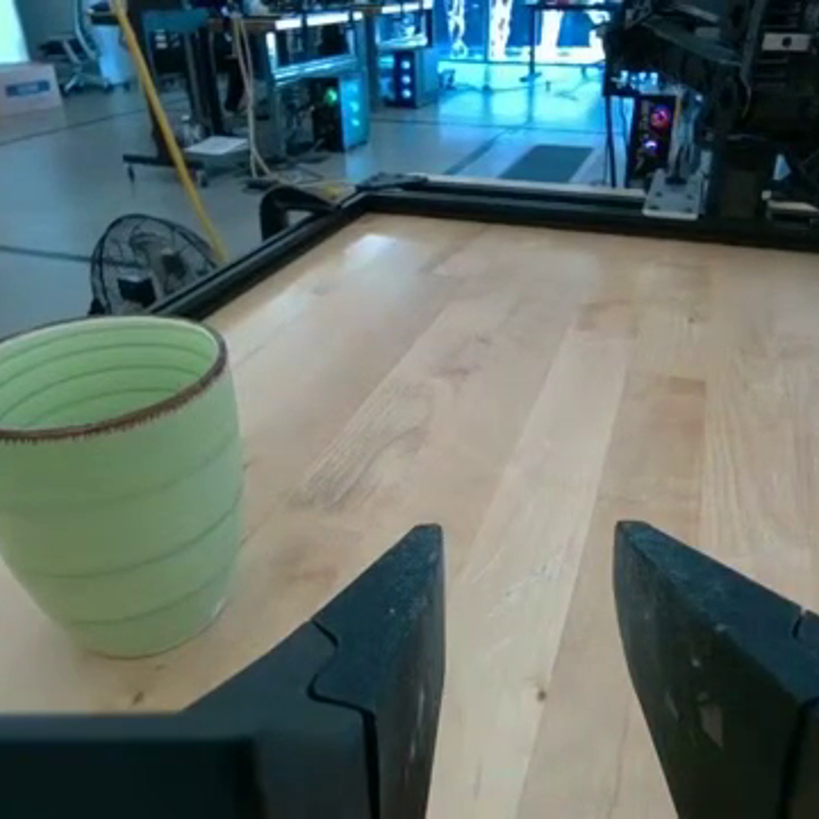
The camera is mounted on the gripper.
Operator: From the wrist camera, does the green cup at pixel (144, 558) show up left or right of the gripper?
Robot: left
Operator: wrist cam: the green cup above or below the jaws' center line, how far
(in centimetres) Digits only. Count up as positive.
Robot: -6.7
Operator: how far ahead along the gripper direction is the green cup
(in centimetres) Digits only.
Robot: 10.9
